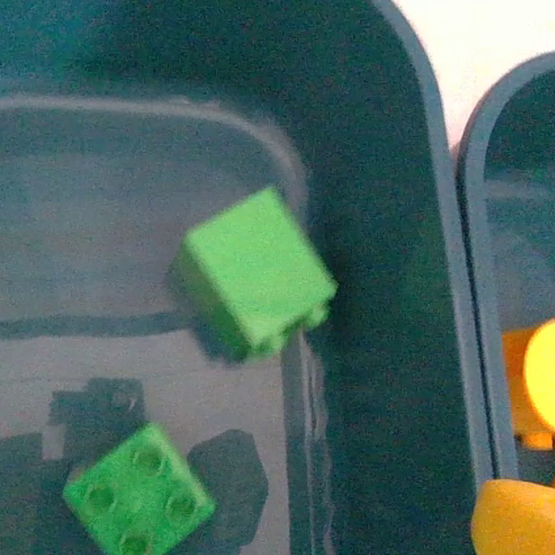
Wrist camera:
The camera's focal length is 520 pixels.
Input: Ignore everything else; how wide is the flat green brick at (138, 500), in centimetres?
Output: 3.2 centimetres
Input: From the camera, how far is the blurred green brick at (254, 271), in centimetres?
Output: 15.0 centimetres
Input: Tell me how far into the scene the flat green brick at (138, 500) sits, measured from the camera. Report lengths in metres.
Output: 0.143 metres
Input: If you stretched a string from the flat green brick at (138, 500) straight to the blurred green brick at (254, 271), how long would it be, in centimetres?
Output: 7.3 centimetres
